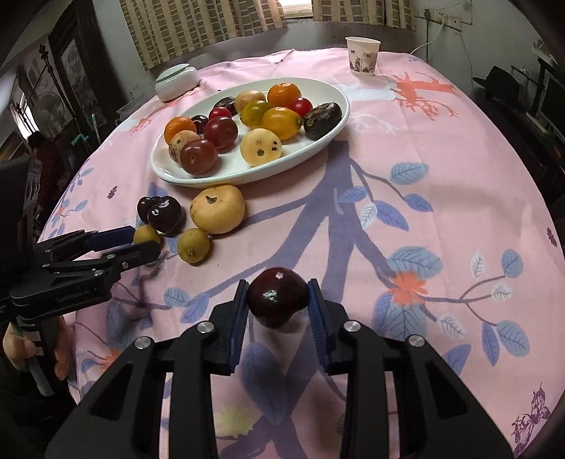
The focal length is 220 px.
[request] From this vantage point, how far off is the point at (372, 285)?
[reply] 131 mm.
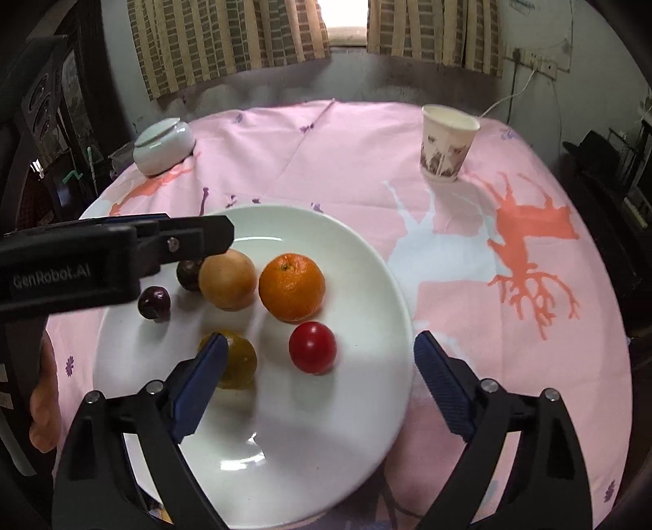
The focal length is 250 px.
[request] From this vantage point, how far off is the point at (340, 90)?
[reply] 814 mm.
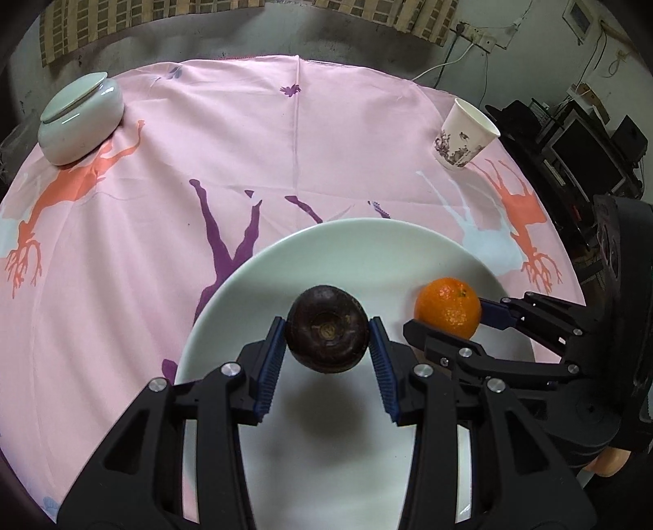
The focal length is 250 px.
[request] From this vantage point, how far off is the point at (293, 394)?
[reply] 131 mm.
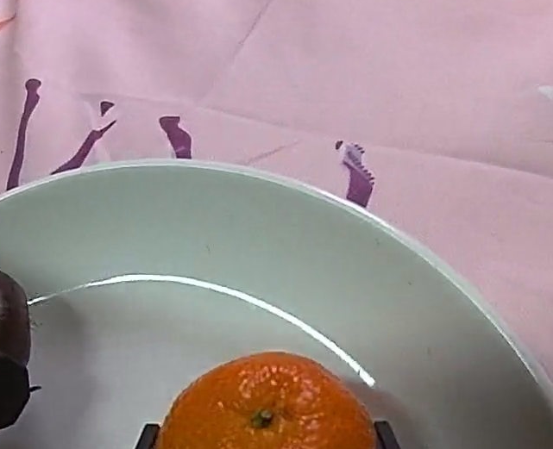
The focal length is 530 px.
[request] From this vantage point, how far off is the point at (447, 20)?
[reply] 227 mm.
